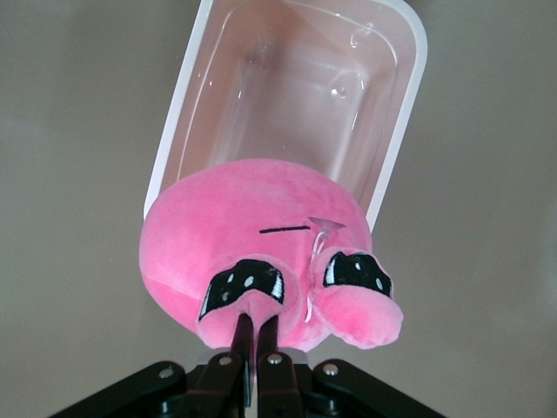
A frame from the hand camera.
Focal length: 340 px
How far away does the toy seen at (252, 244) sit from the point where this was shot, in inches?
7.6

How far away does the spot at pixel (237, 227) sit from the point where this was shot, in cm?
20.0

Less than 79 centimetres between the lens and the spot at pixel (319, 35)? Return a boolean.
true

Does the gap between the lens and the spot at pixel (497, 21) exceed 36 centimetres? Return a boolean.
true

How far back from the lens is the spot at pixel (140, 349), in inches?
20.0

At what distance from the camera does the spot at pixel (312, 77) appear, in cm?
47.4

